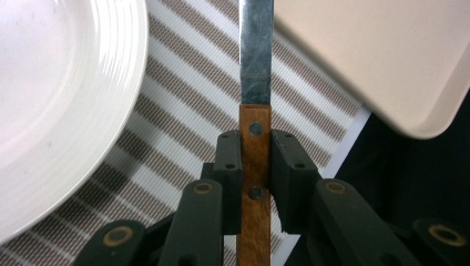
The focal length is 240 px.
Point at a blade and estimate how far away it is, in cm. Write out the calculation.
Pixel: (258, 77)
Edge pixels: (239, 52), (271, 52)
Size in pixels = 271 − 239 = 32 px
Physical size ≈ 1.2 cm
Distance = focal length × physical size ÷ size in pixels = 240 × 1.2 ÷ 32 = 9.0 cm
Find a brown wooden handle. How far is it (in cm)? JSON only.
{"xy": [253, 239], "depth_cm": 9.1}
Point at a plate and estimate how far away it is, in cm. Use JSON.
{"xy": [73, 42], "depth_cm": 13.5}
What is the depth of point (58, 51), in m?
0.14
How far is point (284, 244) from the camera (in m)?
0.16
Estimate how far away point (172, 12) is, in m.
0.16
